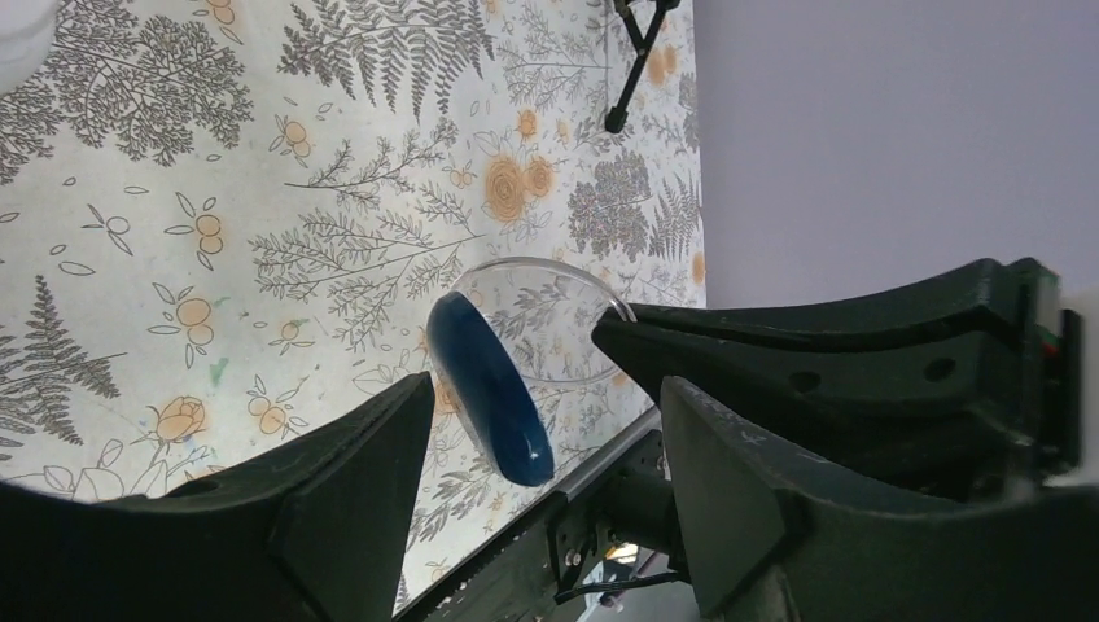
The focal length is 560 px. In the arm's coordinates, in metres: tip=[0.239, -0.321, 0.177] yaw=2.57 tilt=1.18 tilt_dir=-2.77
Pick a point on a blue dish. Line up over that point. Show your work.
Blue dish: pixel (471, 357)
Where the gripper would land: (237, 351)
Error right in the picture ≈ 0.008 m
Error up in the picture ≈ 0.005 m
Picture right, in the arm's axes = (cos(yaw), sin(yaw)) = (cos(2.57), sin(2.57)) = (-0.841, 0.541)
Picture up, in the arm's axes = (-sin(yaw), cos(yaw)) = (-0.541, -0.841)
Move = error right · picture right + error up · picture up = 0.008 · (-0.841, 0.541) + 0.005 · (-0.541, -0.841) = (-0.009, 0.000) m
Goal = tip + move = (0.239, -0.321) + (-0.009, 0.000) = (0.230, -0.321) m
Length of the move = √((-0.009)² + 0.000²) = 0.009 m
Lined up before moving (within 0.02 m)? 0.009 < 0.02, so yes
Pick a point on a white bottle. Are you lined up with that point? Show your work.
White bottle: pixel (35, 35)
Where the gripper would land: (237, 351)
Error right in the picture ≈ -0.064 m
Error up in the picture ≈ 0.111 m
Picture right, in the arm's axes = (cos(yaw), sin(yaw)) = (cos(2.57), sin(2.57)) = (-0.841, 0.541)
Picture up, in the arm's axes = (-sin(yaw), cos(yaw)) = (-0.541, -0.841)
Move = error right · picture right + error up · picture up = -0.064 · (-0.841, 0.541) + 0.111 · (-0.541, -0.841) = (-0.006, -0.128) m
Goal = tip + move = (0.239, -0.321) + (-0.006, -0.128) = (0.233, -0.449) m
Length of the move = √((-0.006)² + (-0.128)²) = 0.128 m
Lined up (within 0.02 m)? 0.128 ≥ 0.02, so no
